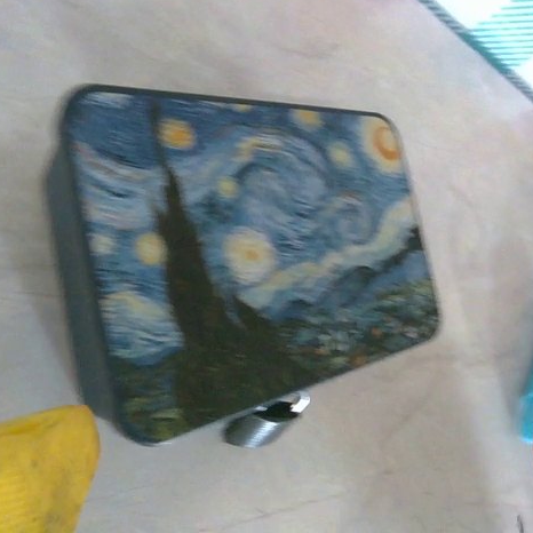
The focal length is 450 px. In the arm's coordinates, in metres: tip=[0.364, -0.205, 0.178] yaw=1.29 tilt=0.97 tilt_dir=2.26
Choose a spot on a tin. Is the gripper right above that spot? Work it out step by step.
Tin: pixel (251, 260)
Spot straight below the gripper: (165, 416)
Offset right in the image: about 0.029 m
Offset up in the image: about 0.061 m
Image right, in the arm's axes = (cos(yaw), sin(yaw)) = (cos(1.29), sin(1.29)) = (0.277, 0.961)
Image up, in the arm's axes = (-sin(yaw), cos(yaw)) = (-0.961, 0.277)
Move = offset right * image right + offset up * image up = 0.029 * (0.277, 0.961) + 0.061 * (-0.961, 0.277) = (-0.051, 0.045) m
New position = tip + move = (0.364, -0.205) + (-0.051, 0.045) = (0.313, -0.160) m
Distance to move = sqrt((-0.051)^2 + 0.045^2) = 0.068 m
Lined up (within 0.02 m)? 0.068 >= 0.02, so no
